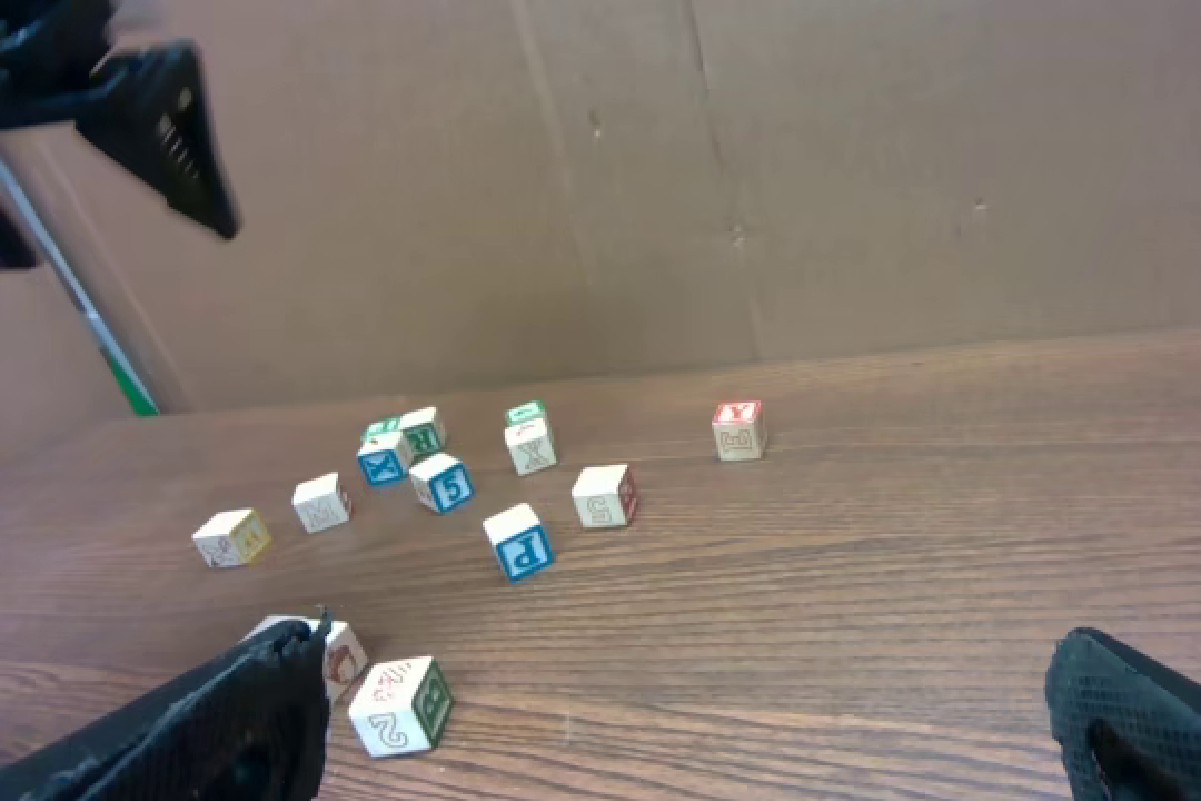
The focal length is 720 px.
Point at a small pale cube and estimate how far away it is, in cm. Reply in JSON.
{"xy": [441, 481], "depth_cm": 52.0}
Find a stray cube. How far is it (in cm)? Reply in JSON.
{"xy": [606, 490], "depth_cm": 44.9}
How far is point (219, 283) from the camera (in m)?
0.814
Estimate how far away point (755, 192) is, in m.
0.585
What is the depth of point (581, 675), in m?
0.353
